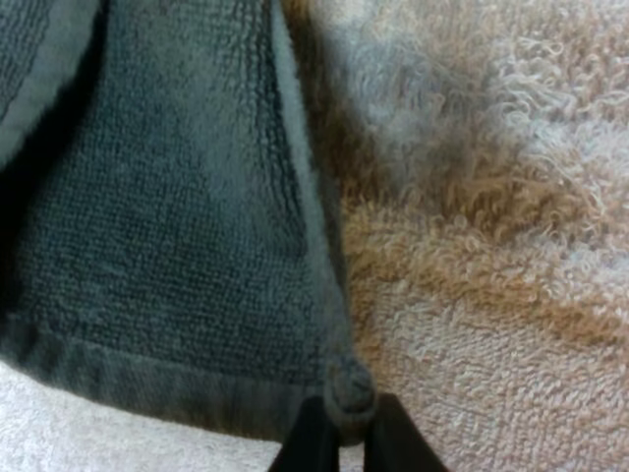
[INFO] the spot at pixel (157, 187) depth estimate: 15.3cm
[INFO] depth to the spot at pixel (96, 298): 15.9cm
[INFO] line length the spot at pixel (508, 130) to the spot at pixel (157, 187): 9.5cm
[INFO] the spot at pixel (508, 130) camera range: 16.5cm
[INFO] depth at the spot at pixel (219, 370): 15.5cm
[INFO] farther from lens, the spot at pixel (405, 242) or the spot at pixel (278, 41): the spot at pixel (405, 242)
